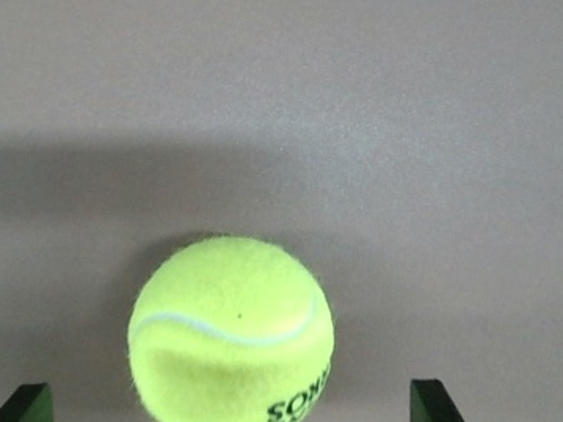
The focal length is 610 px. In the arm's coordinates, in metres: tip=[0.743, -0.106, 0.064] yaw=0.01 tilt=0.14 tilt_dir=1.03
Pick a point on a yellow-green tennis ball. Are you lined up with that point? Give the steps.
Yellow-green tennis ball: at (231, 330)
Spot straight below the gripper: (231, 393)
Error right in the picture ≈ 0.000 m
Error up in the picture ≈ 0.017 m
Picture right, in the arm's axes = (cos(yaw), sin(yaw)) = (cos(0.01), sin(0.01)) = (1.000, 0.010)
Picture up, in the arm's axes = (-sin(yaw), cos(yaw)) = (-0.010, 1.000)
Move = error right · picture right + error up · picture up = 0.000 · (1.000, 0.010) + 0.017 · (-0.010, 1.000) = (0.000, 0.017) m
New position = tip + move = (0.743, -0.106) + (0.000, 0.017) = (0.743, -0.089) m
Distance to move = √(0.000² + 0.017²) = 0.017 m
Lined up (within 0.02 m)? 0.017 < 0.02, so yes
